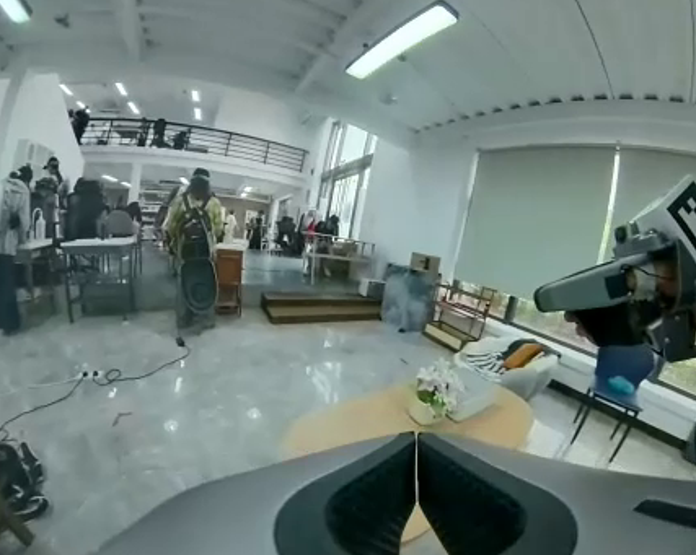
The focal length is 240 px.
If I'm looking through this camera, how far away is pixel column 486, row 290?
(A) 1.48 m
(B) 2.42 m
(B)
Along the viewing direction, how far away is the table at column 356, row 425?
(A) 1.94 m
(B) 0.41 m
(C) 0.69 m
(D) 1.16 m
(C)
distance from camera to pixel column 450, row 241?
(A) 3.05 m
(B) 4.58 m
(A)
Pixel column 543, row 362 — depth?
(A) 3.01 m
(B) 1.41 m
(B)
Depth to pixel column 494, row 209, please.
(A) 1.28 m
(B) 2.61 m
(B)
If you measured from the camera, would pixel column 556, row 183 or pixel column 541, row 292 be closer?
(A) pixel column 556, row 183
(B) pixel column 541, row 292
(B)
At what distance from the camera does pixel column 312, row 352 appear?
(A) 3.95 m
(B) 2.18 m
(B)
